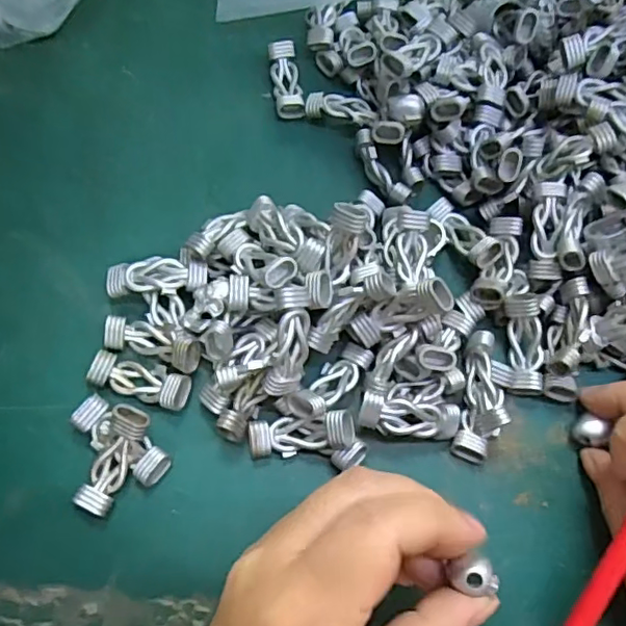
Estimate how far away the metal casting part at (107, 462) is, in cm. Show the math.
Edge pixels: (130, 405), (96, 517)
Actual size ~ 4.7 cm
Size in the image = sqrt((130 - 96)**2 + (517 - 405)**2) = 117 px
Focal length ~ 590 px
Distance from the camera = focal length * actual size / size in the image = 590 * 4.7 / 117 = 23.7 cm
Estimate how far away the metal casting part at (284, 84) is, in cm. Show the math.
Edge pixels: (278, 40), (293, 120)
Actual size ~ 4.3 cm
Size in the image = sqrt((293 - 278)**2 + (120 - 40)**2) = 81 px
Distance from the camera = focal length * actual size / size in the image = 590 * 4.3 / 81 = 31.3 cm
